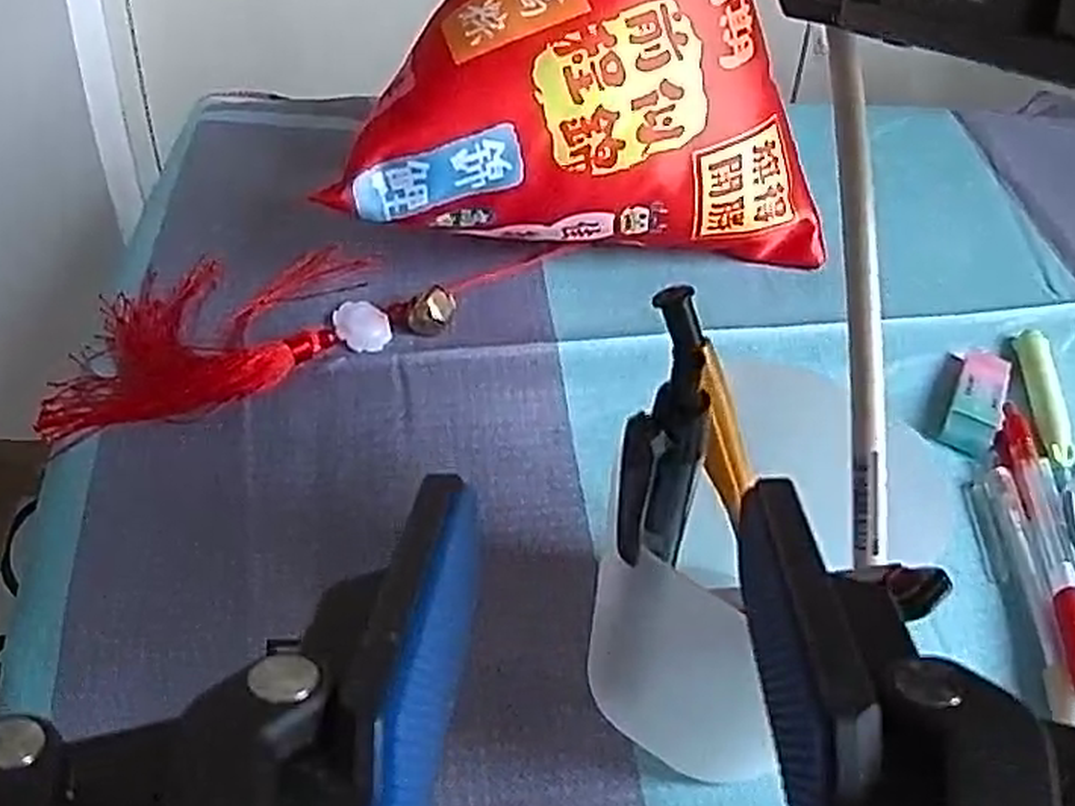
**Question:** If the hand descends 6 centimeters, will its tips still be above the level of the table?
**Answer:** yes

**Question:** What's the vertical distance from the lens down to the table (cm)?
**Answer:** 24.6 centimeters

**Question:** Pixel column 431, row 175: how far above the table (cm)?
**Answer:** 6.7 centimeters

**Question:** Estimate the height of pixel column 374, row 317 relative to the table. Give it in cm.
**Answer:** 0.0 centimeters

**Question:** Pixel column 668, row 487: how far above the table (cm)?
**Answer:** 11.0 centimeters

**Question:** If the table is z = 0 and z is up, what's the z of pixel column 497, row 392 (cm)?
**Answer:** 0.0 centimeters

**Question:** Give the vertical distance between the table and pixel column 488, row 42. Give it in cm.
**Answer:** 10.2 centimeters

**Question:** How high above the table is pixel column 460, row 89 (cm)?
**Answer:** 9.1 centimeters

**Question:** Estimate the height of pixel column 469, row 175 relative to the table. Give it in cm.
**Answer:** 6.5 centimeters

